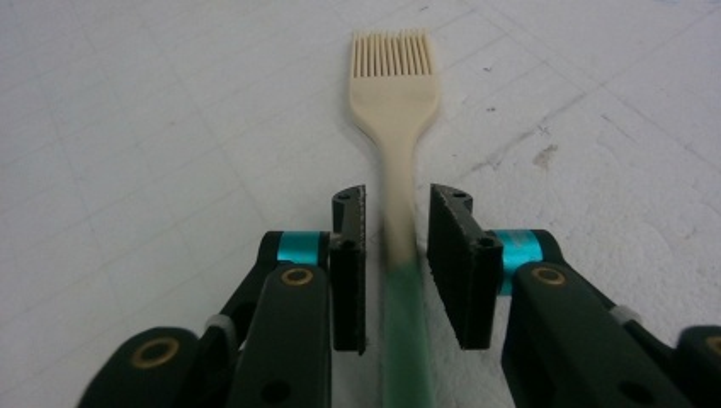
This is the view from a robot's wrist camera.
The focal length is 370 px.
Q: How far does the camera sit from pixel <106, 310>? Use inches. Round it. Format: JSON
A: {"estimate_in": 4}
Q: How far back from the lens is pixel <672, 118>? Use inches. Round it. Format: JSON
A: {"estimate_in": 5}
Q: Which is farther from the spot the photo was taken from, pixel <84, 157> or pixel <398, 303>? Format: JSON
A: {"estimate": "pixel <84, 157>"}
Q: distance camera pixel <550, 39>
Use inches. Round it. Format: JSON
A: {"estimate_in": 6}
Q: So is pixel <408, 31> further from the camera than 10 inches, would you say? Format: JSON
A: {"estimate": false}
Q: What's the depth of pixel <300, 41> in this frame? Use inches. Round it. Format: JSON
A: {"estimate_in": 6}
